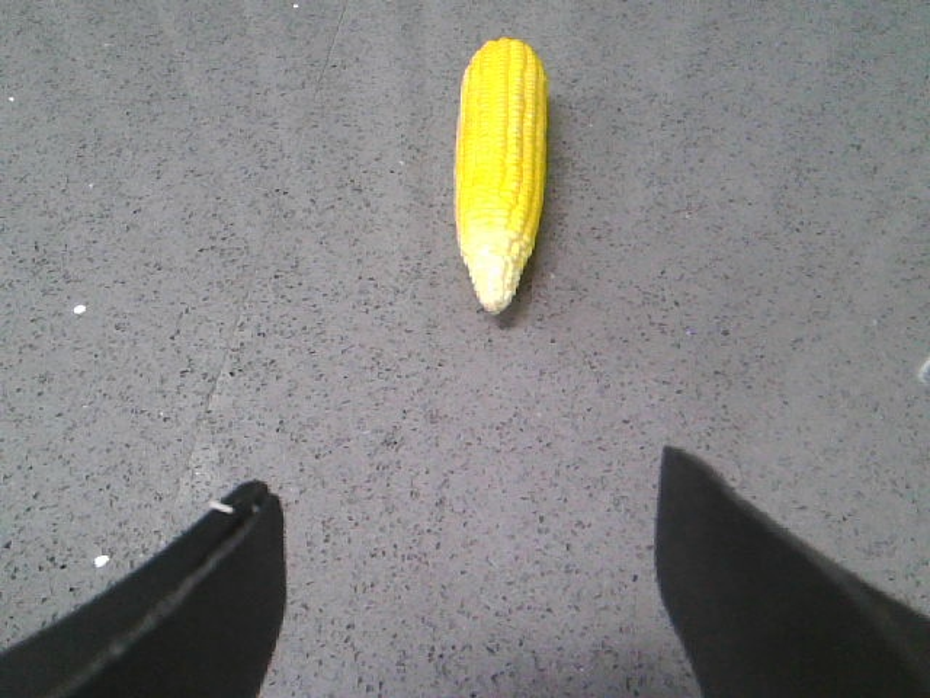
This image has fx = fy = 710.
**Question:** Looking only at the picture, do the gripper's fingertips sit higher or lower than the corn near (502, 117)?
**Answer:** lower

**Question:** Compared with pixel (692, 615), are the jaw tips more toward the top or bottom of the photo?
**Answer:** top

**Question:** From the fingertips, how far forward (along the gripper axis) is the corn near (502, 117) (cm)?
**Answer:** 29.1 cm

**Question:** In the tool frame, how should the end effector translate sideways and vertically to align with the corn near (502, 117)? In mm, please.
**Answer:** 16 mm right, 45 mm up

